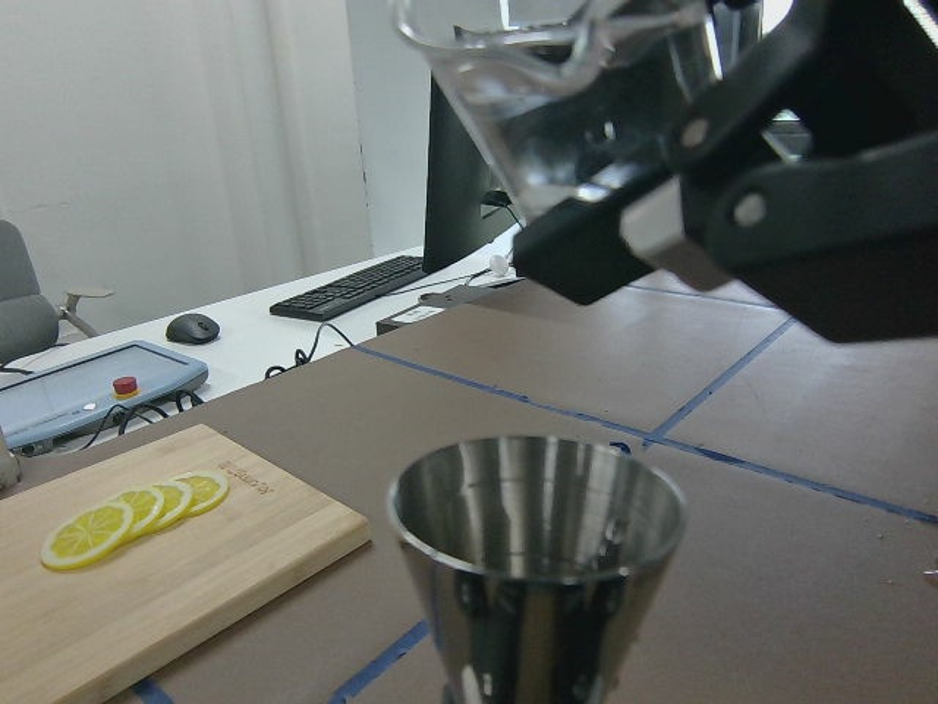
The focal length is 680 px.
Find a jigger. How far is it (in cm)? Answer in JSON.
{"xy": [534, 565], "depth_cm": 23.6}
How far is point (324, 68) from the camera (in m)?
2.317
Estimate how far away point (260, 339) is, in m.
1.188
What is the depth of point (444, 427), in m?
0.615
